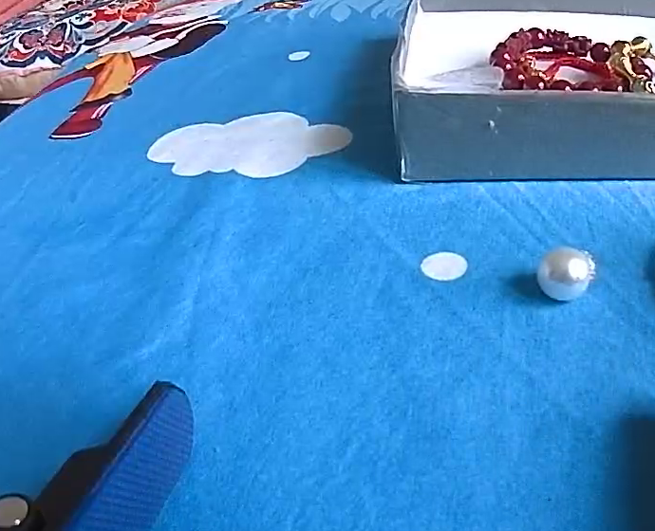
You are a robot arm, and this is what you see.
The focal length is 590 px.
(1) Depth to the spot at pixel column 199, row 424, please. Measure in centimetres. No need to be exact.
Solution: About 13 cm
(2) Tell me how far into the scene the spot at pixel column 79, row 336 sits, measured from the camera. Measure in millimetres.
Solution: About 153 mm
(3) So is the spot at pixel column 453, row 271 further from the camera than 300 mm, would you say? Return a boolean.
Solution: False
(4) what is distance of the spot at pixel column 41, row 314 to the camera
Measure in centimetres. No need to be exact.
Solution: About 16 cm
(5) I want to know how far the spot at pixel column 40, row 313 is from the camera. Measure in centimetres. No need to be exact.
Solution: About 16 cm
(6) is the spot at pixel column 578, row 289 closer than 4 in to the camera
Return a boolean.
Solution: False
